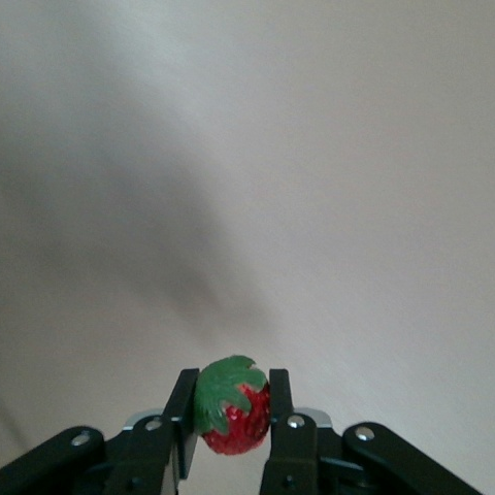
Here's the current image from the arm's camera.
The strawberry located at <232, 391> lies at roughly 0.14 m from the camera.
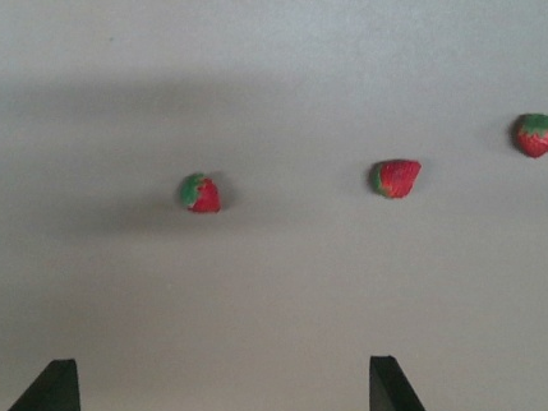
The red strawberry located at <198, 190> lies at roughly 0.40 m from the camera.
